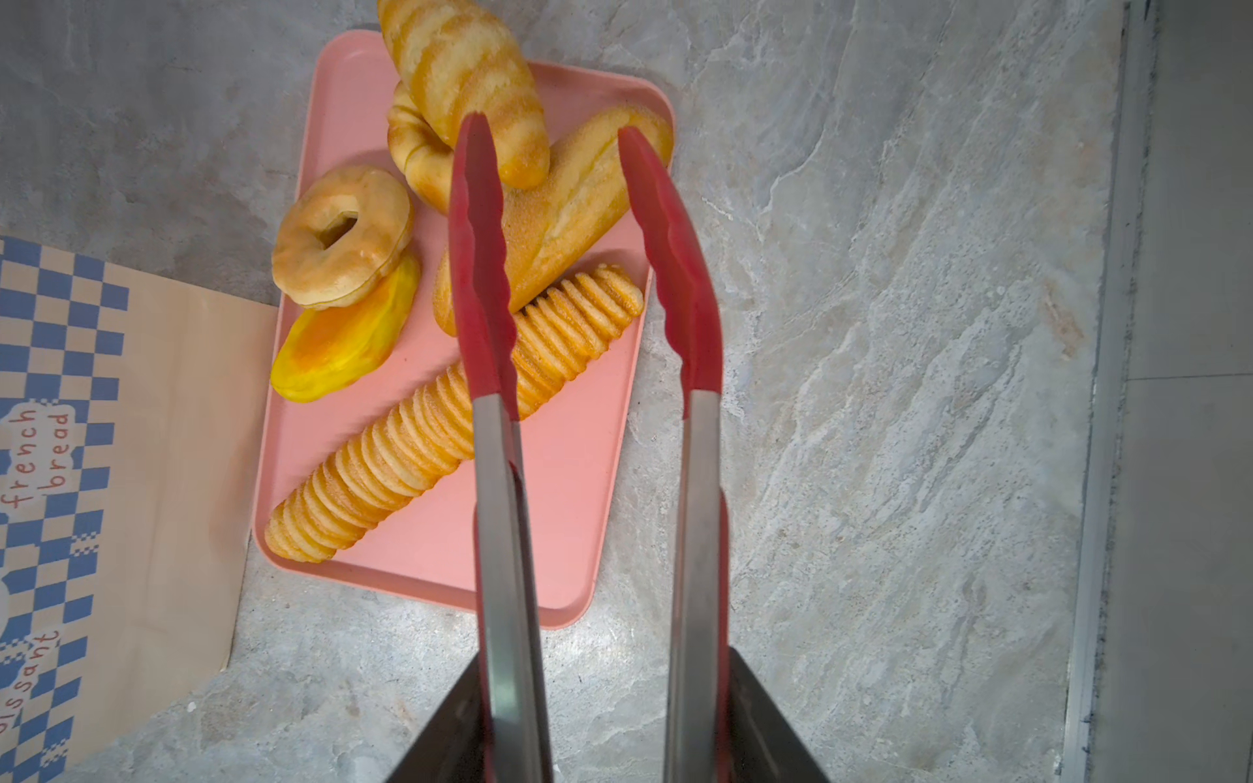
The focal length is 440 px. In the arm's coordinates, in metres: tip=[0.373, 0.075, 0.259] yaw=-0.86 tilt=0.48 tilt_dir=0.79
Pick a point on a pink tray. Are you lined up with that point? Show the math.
Pink tray: pixel (415, 558)
Where the gripper would land: (622, 491)
Offset right in the picture ≈ -0.162 m
Offset up in the picture ≈ -0.050 m
Picture right, in the arm's axes = (cos(yaw), sin(yaw)) = (cos(-0.86), sin(-0.86)) = (0.652, -0.758)
Picture up, in the arm's axes = (-sin(yaw), cos(yaw)) = (0.758, 0.652)
Move = offset right · picture right + offset up · picture up = -0.162 · (0.652, -0.758) + (-0.050) · (0.758, 0.652) = (-0.144, 0.090) m
Goal = tip + move = (0.373, 0.075) + (-0.144, 0.090) = (0.229, 0.165) m
Length of the move = √((-0.144)² + 0.090²) = 0.170 m
Lined up (within 0.02 m)? 0.170 ≥ 0.02, so no
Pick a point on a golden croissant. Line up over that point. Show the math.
Golden croissant: pixel (454, 50)
Where the gripper would land: (622, 491)
Offset right in the picture ≈ -0.088 m
Offset up in the picture ≈ 0.233 m
Picture right, in the arm's axes = (cos(yaw), sin(yaw)) = (cos(-0.86), sin(-0.86)) = (0.652, -0.758)
Picture up, in the arm's axes = (-sin(yaw), cos(yaw)) = (0.758, 0.652)
Move = offset right · picture right + offset up · picture up = -0.088 · (0.652, -0.758) + 0.233 · (0.758, 0.652) = (0.119, 0.219) m
Goal = tip + move = (0.373, 0.075) + (0.119, 0.219) = (0.492, 0.294) m
Length of the move = √(0.119² + 0.219²) = 0.249 m
Lined up to begin with (within 0.02 m)? 0.249 ≥ 0.02, so no
